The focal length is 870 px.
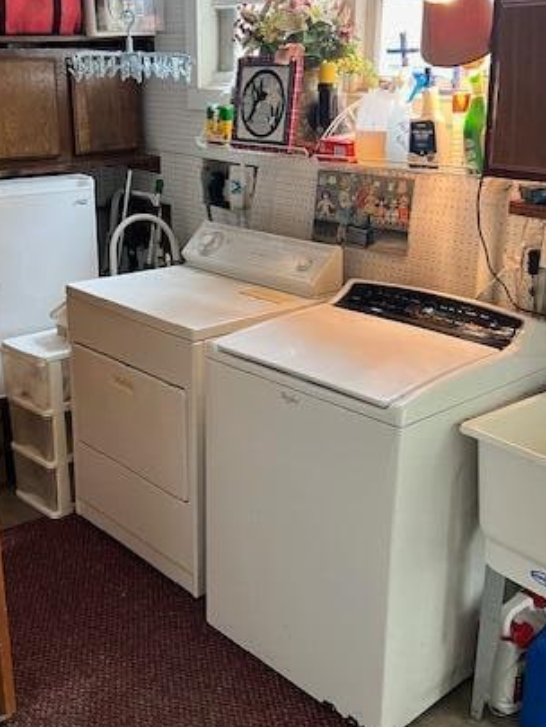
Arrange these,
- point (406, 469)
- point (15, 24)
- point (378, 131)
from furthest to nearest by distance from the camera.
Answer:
point (15, 24) → point (378, 131) → point (406, 469)

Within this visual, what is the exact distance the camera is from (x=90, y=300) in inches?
108

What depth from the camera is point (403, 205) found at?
8.85 ft

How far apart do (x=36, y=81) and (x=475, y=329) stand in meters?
2.02

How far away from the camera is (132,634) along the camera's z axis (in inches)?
99.9

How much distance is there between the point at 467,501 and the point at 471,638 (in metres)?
0.42

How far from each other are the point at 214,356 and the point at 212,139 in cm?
116

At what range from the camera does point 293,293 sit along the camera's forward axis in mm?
2826

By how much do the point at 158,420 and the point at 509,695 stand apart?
1199mm

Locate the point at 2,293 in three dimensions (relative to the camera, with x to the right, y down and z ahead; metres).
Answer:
(-1.03, -0.27, 3.28)

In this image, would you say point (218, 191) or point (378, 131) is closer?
point (378, 131)

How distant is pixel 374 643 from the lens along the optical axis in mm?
2086

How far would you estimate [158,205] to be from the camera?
12.1 feet

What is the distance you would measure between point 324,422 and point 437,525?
37 cm

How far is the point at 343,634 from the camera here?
216 cm

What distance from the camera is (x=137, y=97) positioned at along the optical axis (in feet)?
12.0

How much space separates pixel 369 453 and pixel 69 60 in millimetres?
2224

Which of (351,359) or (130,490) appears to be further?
(130,490)

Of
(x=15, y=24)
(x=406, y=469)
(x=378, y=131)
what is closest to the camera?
(x=406, y=469)

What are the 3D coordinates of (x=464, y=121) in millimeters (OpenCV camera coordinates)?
(532, -675, 2404)

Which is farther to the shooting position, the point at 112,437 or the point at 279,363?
the point at 112,437

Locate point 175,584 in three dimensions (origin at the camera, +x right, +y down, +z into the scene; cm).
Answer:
(-31, 69, 276)

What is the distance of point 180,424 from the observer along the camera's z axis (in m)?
2.53
